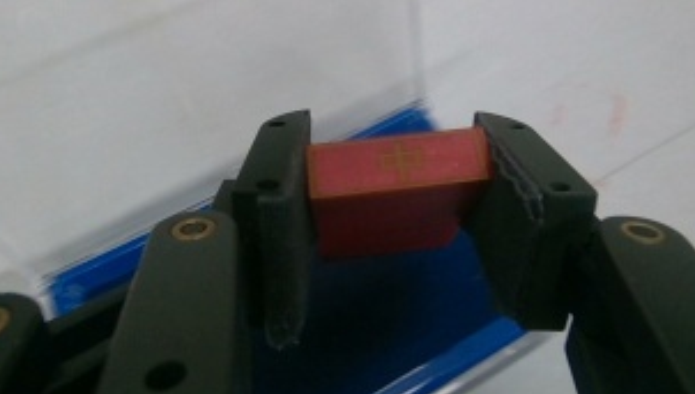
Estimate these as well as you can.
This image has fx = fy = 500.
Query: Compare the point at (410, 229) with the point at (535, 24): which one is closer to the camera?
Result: the point at (410, 229)
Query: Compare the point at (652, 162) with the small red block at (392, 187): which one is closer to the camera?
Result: the small red block at (392, 187)
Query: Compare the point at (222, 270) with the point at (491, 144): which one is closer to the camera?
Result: the point at (222, 270)
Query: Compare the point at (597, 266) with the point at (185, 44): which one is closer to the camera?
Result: the point at (597, 266)
